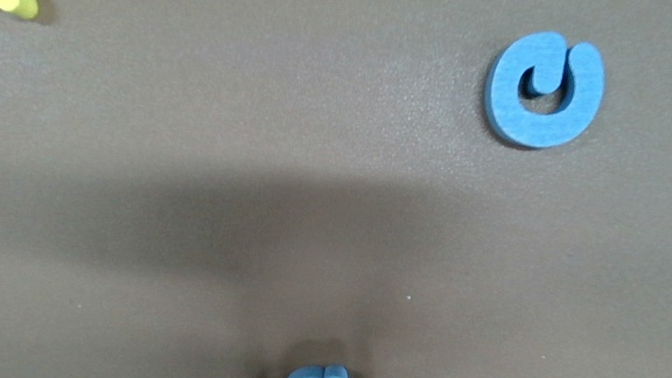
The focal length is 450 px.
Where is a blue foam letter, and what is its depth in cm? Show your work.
Pixel: (541, 53)
Endpoints: (526, 145), (561, 35)
Span in pixels = √((561 - 526)² + (145 - 35)²) = 115 px
Physical span ≈ 3.1 cm
Distance = focal length × physical span / span in pixels = 450 × 3.1 / 115 = 12.1 cm
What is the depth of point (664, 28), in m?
0.129
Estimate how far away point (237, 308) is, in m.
0.151
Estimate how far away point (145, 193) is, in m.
0.145
